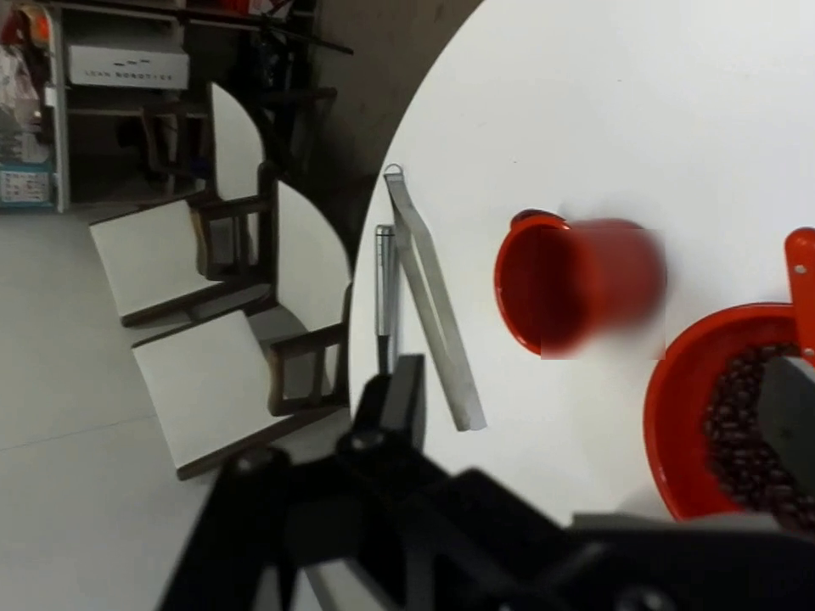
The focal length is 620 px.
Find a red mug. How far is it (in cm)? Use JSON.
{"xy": [599, 289], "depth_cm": 38.3}
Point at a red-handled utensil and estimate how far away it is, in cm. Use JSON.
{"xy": [807, 243], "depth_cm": 28.7}
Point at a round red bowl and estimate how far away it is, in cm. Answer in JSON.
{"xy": [739, 327], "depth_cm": 37.0}
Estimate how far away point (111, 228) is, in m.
2.10
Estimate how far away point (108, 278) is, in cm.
197.7
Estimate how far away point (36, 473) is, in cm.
151.9
